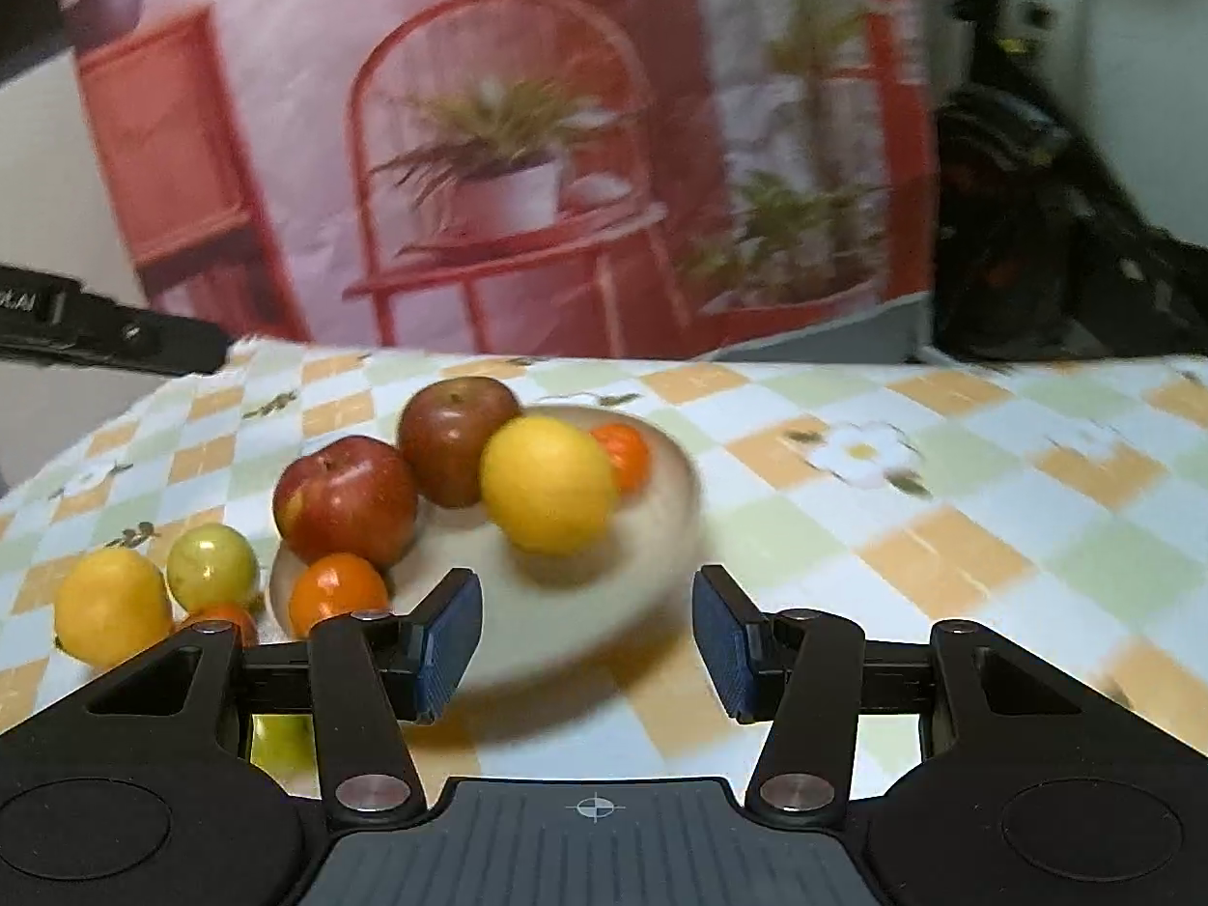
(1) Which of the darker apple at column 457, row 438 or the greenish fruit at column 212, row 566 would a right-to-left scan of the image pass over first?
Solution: the darker apple
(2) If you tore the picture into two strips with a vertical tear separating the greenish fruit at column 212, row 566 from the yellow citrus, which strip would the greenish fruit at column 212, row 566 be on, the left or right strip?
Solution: left
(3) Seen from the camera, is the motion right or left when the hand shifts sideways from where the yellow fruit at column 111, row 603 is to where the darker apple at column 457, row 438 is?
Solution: right
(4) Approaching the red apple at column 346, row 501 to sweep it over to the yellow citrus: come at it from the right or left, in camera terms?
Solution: left
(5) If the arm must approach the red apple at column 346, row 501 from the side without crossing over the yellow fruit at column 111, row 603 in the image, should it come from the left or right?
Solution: right
